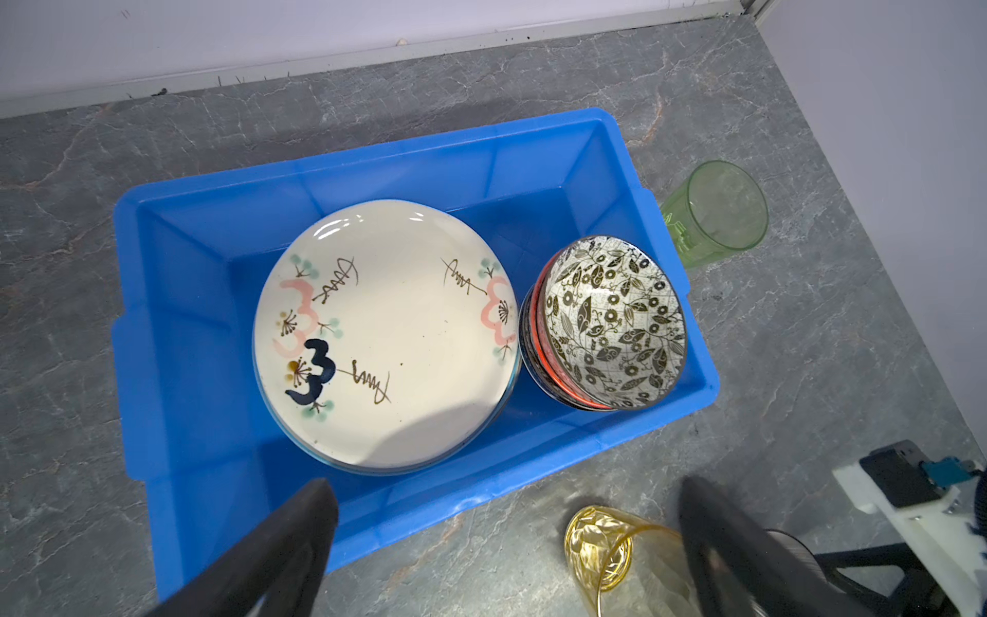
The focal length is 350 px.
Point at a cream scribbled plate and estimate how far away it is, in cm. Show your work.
Pixel: (384, 330)
Opposite edges: (258, 380), (513, 292)
Apparent size = √((513 - 258)² + (380 - 292)²) = 270 px
Real size ≈ 20.0 cm
Distance = focal length · real size / apparent size = 350 · 20.0 / 270 = 25.9 cm
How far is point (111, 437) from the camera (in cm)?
27.0
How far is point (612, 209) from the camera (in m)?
0.315
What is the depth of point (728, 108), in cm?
47.0
